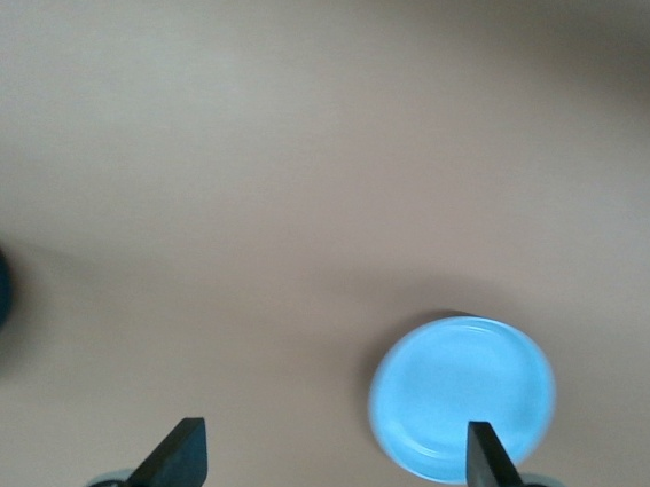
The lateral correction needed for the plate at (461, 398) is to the right.
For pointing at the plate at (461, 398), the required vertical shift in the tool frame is down.
